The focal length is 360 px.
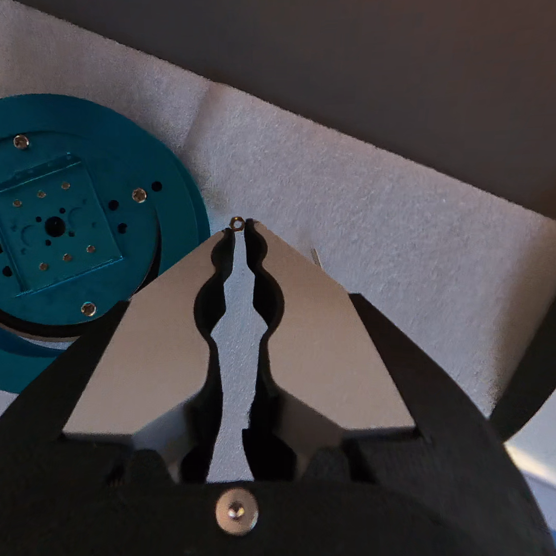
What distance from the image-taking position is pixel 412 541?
0.167 ft

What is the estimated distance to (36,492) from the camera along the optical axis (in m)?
0.054

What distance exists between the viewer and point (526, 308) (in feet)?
0.557

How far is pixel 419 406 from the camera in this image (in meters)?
0.073

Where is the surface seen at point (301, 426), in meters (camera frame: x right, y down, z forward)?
(0.004, 0.028, 0.070)

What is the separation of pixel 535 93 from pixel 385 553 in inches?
7.23

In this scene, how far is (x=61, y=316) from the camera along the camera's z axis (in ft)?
0.460

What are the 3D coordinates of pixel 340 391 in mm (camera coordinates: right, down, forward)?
(12, 22, 74)

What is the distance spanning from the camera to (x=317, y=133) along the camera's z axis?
0.522 feet

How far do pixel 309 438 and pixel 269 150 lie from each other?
0.126 meters

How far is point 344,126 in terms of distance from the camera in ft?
0.525

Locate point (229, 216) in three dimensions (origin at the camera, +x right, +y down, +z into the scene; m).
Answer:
(-0.023, -0.028, 0.163)

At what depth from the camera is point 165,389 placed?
0.233 ft

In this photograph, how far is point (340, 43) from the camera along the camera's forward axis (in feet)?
0.510
